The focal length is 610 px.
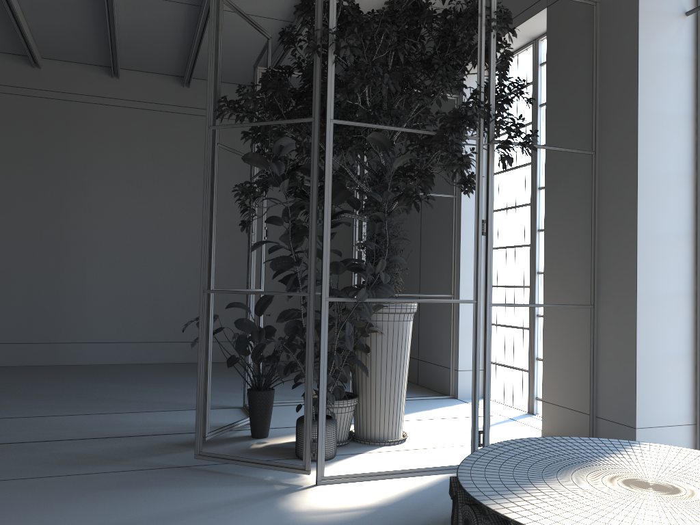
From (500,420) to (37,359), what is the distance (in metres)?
6.39

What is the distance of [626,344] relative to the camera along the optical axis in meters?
4.17

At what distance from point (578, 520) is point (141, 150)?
27.0 feet

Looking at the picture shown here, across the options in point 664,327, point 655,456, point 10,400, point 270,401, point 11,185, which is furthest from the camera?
point 11,185

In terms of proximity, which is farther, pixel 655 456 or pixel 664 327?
pixel 664 327

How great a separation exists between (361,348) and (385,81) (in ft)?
6.38

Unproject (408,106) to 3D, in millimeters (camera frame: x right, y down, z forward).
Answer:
(515, -1369, 5338)

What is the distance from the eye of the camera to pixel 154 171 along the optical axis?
355 inches

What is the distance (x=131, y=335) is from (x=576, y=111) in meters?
6.83

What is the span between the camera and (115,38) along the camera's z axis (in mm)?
7590

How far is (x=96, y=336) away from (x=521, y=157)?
20.7 ft

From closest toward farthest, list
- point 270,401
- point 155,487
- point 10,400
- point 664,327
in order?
1. point 155,487
2. point 664,327
3. point 270,401
4. point 10,400

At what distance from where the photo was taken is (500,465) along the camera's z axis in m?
2.94

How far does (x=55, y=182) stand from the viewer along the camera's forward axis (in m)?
8.58

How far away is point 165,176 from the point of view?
9.08 m

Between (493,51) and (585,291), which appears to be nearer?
(493,51)

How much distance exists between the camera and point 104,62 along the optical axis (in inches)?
342

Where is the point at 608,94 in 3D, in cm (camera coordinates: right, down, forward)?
(188, -122, 441)

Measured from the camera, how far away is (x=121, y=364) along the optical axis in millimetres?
8803

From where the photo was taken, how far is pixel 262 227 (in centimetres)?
523

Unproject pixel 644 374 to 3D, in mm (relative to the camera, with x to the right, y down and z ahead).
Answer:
(1991, 756, 4101)

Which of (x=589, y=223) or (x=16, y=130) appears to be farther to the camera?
(x=16, y=130)

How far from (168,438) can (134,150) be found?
5490 mm
